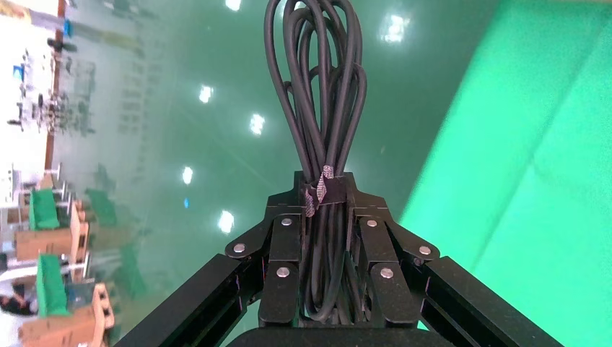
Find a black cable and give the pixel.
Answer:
[317, 108]

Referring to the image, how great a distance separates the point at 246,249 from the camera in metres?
0.110

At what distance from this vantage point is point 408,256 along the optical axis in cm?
10.9

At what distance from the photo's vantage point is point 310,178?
0.151m

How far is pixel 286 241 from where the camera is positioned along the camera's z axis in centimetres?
11.1
